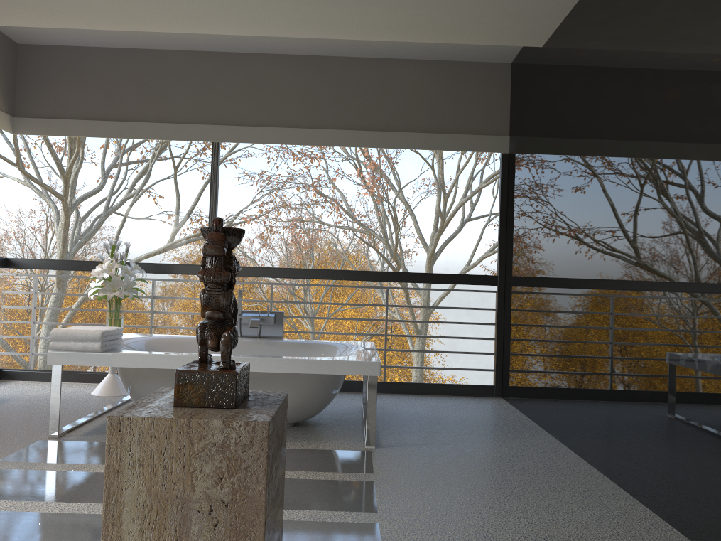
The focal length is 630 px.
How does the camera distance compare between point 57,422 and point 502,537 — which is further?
point 57,422

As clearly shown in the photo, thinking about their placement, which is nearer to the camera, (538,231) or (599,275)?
(599,275)

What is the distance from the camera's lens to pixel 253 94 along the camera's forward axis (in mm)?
5627

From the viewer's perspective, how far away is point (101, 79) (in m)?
5.62

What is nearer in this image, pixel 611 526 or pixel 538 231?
pixel 611 526

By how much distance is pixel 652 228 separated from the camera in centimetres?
286

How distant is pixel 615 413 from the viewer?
126 inches

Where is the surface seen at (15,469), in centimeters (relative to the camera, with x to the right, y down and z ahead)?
(-167, 96, 305)

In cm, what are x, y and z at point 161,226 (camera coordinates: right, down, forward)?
(-237, -53, 751)

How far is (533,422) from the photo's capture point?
458cm

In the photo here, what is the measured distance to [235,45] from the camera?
5480mm

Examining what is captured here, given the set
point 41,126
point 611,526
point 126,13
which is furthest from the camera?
point 41,126

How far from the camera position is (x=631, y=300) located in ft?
10.0

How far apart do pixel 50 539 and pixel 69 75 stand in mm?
4558

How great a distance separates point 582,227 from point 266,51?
3.31 meters

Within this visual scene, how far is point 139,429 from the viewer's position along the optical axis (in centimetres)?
113

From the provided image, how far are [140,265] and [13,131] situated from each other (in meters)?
1.64

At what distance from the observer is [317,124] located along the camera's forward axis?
222 inches

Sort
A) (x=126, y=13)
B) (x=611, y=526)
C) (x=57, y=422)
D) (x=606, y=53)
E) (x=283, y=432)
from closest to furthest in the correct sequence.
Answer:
(x=283, y=432) < (x=611, y=526) < (x=606, y=53) < (x=57, y=422) < (x=126, y=13)

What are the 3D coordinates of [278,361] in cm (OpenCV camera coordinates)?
(-48, 53, 370)

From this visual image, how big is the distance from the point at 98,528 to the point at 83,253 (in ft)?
144

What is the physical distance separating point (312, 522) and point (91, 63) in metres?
4.76

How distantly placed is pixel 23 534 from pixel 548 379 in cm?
321
